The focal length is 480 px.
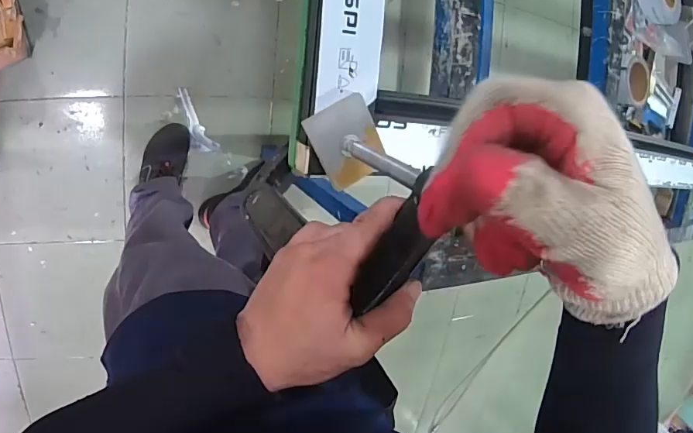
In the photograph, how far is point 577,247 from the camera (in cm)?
15.9

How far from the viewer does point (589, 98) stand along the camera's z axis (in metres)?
0.166

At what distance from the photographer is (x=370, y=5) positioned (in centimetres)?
41.9

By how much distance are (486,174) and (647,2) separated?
913 millimetres

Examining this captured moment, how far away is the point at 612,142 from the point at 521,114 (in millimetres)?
42

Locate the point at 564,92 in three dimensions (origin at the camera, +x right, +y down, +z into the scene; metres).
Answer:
(0.085, -0.046, 0.165)

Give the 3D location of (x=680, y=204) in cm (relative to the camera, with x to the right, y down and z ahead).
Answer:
(82.4, -2.7, 95.0)

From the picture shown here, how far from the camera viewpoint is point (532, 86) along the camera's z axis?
0.164 meters

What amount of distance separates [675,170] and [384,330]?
2.660 ft

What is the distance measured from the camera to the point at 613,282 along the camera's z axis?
0.174 m

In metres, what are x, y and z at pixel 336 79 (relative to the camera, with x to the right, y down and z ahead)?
(-0.007, -0.126, 0.430)

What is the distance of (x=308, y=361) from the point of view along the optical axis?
28.2cm

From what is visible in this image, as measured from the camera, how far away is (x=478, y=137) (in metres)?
0.166

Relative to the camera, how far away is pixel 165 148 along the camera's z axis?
1178mm

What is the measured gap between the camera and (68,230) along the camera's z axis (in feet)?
3.757
